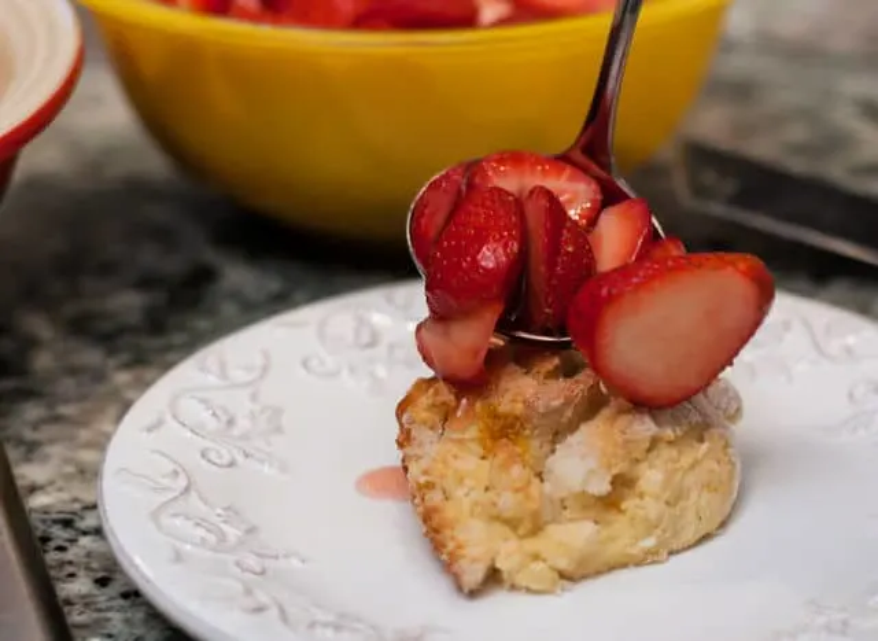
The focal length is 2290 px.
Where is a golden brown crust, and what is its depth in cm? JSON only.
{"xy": [559, 472], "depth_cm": 47.1}
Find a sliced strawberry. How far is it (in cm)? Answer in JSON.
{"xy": [668, 323], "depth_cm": 46.3}
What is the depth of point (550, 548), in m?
0.465
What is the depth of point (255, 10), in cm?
61.9
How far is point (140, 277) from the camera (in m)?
0.645
